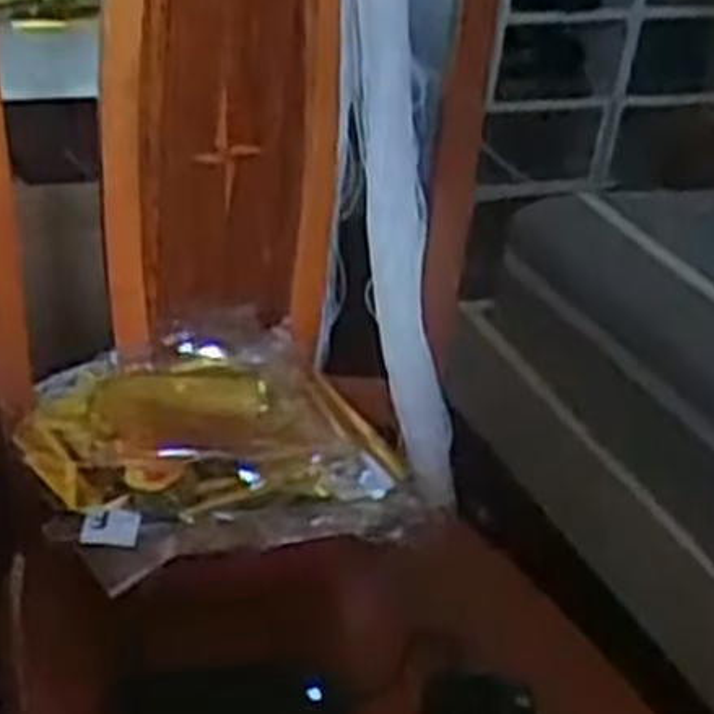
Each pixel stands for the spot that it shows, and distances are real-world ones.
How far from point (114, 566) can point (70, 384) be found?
0.196m

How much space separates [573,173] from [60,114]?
112.8 centimetres

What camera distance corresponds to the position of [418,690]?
0.862 metres

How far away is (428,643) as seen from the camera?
902 mm

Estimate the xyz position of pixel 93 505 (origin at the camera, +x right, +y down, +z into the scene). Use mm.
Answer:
(-183, 103, 879)

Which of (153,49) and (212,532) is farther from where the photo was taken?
(153,49)

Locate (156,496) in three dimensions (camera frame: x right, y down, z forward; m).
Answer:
(-0.136, 0.095, 0.864)

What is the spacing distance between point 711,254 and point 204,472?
115.7 centimetres

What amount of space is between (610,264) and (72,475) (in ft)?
3.600

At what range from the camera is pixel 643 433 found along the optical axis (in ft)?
6.038

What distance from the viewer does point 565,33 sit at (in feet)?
8.040

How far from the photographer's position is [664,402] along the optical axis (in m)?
1.830

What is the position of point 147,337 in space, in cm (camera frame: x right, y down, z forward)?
(-17.3, -1.6, 105.3)

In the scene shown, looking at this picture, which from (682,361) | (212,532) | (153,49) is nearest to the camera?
(212,532)

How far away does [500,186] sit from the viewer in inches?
94.42

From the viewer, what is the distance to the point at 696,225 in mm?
1871

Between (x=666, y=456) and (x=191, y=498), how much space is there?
110.8cm

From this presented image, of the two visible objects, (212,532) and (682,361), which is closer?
(212,532)

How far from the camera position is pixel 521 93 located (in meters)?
2.390

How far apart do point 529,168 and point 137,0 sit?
1.497 meters

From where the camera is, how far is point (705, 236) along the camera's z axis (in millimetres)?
1863

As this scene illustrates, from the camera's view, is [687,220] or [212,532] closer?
[212,532]

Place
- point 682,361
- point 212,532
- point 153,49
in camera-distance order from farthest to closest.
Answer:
1. point 682,361
2. point 153,49
3. point 212,532
